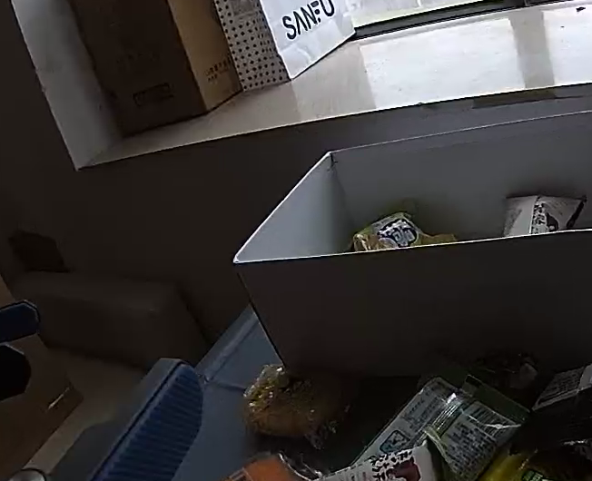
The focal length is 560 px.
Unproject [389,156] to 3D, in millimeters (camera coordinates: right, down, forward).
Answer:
(95, -85, 558)

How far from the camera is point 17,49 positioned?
93.7 centimetres

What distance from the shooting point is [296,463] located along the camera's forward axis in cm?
38.7

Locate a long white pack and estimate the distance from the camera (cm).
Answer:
(542, 212), 44.5 cm

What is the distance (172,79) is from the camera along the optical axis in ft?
3.19

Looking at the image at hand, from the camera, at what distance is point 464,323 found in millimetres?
375

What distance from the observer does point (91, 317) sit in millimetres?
1117

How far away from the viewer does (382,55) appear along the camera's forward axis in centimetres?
91.5

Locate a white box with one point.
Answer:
(465, 294)

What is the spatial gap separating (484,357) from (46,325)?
118.1cm

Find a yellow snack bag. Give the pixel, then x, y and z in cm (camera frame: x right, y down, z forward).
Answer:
(392, 232), at (9.1, -0.7, 52.2)

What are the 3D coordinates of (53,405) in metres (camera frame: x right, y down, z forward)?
(-0.479, 0.313, 0.973)

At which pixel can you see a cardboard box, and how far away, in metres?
[147,22], 0.925 metres

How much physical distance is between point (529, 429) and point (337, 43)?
38.91 inches

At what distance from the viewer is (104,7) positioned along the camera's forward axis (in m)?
0.95

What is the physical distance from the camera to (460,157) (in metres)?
0.52

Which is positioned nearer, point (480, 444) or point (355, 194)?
point (480, 444)

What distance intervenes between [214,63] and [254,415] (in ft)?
2.40

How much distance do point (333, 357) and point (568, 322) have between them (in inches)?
7.56

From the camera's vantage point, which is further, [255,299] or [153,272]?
[153,272]
